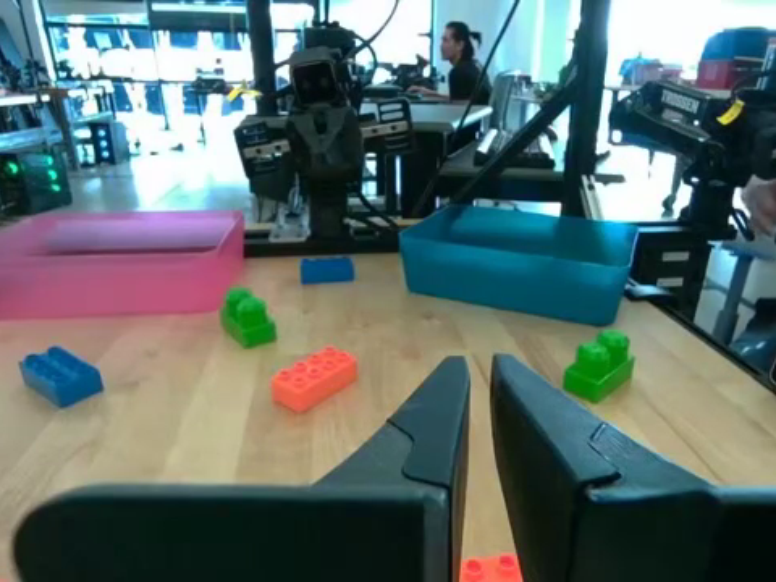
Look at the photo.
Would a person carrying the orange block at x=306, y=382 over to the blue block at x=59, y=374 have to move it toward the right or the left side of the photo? Left
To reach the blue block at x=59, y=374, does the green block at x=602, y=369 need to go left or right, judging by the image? Left
